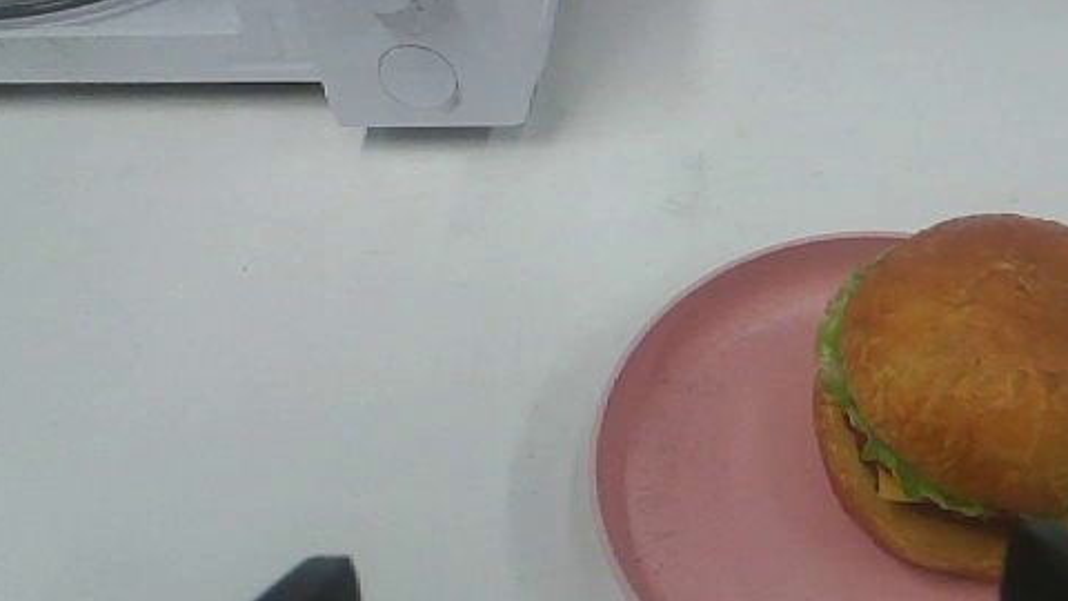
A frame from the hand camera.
* **breadth of the round button @ 419,79:** 35mm
* **the burger or the round button @ 419,79 in front:** The burger
